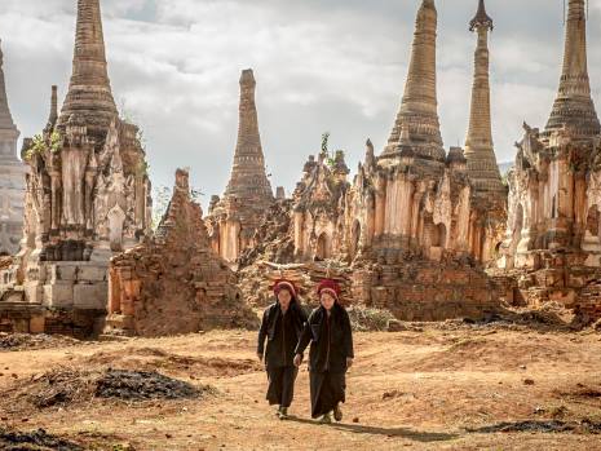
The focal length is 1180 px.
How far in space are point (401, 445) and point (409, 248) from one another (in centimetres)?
2186

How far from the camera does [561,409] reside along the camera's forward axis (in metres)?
13.0

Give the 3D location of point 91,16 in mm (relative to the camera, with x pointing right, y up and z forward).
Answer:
(-6049, 6049, 34021)

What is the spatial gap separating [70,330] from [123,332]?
226cm

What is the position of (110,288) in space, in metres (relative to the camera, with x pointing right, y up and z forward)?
(-4.43, -1.48, 27.43)

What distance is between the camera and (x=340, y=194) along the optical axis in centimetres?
3888

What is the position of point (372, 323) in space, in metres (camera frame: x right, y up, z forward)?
(1.71, -2.32, 27.85)

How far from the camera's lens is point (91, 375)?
49.4ft

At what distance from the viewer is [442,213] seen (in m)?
33.5

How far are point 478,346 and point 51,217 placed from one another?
16.3 metres

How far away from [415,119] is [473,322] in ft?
23.5

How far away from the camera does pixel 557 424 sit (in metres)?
12.3

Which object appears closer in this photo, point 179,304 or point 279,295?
point 279,295

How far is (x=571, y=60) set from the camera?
119 feet

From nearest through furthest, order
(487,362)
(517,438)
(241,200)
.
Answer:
1. (517,438)
2. (487,362)
3. (241,200)

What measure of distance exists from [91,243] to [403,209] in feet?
28.6

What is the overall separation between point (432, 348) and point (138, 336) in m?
8.15

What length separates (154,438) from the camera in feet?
38.3

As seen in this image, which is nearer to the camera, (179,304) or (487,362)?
(487,362)

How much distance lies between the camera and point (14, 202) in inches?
2184

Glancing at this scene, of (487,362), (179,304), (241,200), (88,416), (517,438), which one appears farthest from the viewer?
(241,200)

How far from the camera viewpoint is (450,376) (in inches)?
640

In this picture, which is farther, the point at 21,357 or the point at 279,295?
the point at 21,357
